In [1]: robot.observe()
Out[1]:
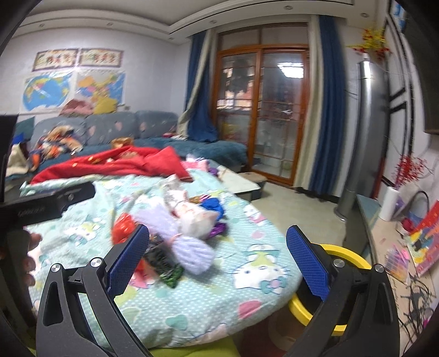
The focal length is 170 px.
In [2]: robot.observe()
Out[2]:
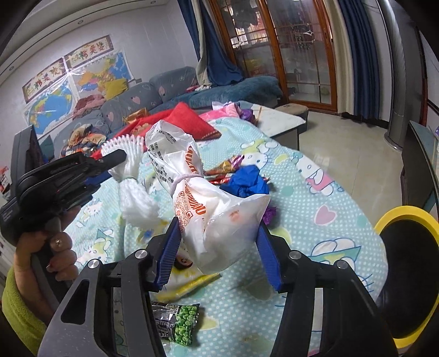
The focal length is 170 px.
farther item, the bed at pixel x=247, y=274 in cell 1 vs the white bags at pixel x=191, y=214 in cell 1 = the white bags
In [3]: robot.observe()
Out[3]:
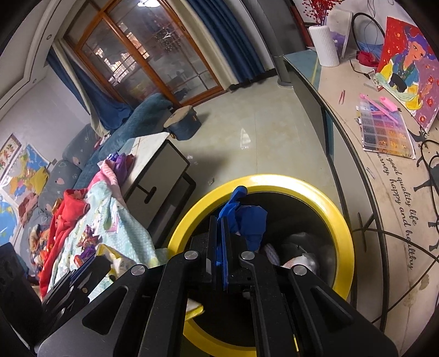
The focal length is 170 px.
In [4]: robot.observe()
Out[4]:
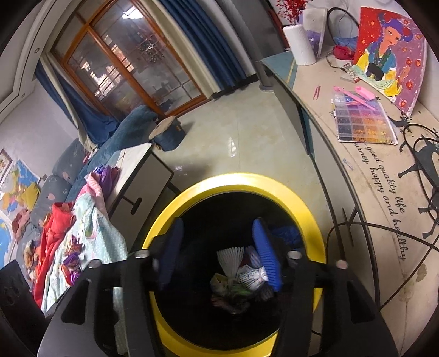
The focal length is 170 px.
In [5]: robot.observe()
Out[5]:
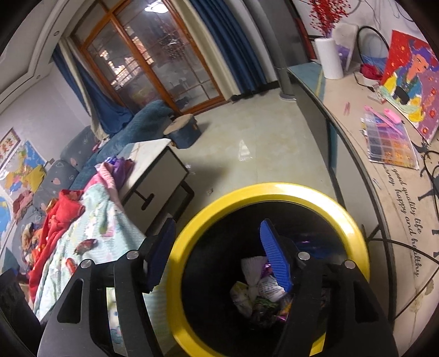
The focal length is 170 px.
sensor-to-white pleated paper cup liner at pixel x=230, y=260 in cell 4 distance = 34 centimetres
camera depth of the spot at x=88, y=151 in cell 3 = 226 centimetres
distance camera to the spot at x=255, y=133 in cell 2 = 39 centimetres
